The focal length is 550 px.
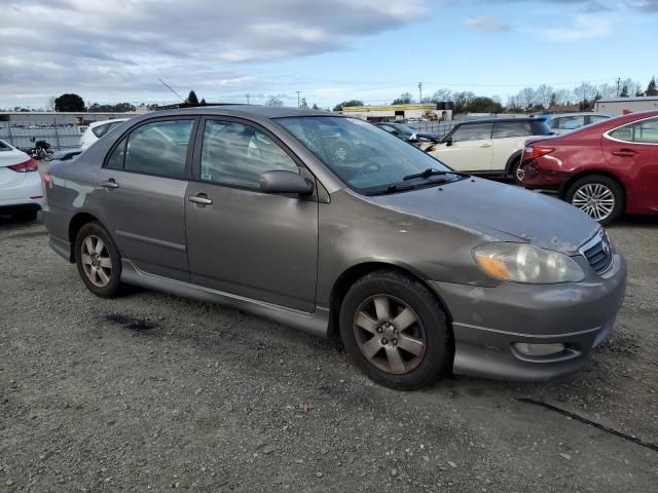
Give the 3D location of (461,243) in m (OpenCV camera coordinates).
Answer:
(0.69, -0.01, 2.88)

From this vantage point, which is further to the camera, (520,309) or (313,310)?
(313,310)

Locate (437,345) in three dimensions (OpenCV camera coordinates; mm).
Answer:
(584, 534, 2957)

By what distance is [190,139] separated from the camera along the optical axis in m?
4.00

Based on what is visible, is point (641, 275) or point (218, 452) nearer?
point (218, 452)

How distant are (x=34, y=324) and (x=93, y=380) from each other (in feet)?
4.21

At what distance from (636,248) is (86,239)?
227 inches

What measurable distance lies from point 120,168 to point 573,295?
11.4 ft

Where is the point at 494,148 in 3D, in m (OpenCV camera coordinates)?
(3.58, -2.13, 11.92)

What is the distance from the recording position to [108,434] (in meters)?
2.79

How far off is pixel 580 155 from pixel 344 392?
5.66m

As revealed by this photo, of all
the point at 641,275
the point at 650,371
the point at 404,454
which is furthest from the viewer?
the point at 641,275

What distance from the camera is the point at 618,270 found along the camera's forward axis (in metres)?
3.24

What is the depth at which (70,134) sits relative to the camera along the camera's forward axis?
27.0 m

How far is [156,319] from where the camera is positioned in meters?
4.36

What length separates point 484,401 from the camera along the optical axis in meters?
3.10

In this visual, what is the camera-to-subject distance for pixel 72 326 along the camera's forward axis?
4.25 meters

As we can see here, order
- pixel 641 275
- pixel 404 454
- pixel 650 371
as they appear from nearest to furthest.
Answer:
pixel 404 454 → pixel 650 371 → pixel 641 275

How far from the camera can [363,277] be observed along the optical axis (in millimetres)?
3162

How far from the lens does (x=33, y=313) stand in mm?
4527

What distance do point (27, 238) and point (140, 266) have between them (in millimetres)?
4073

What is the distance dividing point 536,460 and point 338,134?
2443 mm

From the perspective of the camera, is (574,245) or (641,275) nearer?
(574,245)
